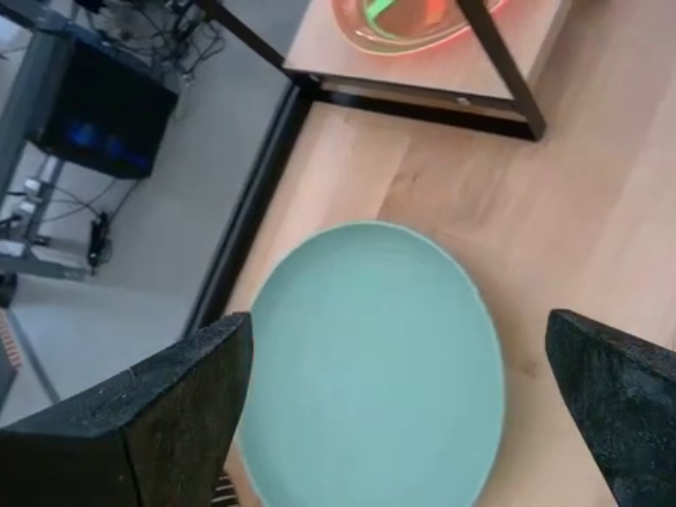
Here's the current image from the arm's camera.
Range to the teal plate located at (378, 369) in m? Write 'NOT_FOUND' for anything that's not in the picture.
0.29 meters
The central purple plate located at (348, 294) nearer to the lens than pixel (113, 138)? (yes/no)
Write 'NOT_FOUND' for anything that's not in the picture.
NOT_FOUND
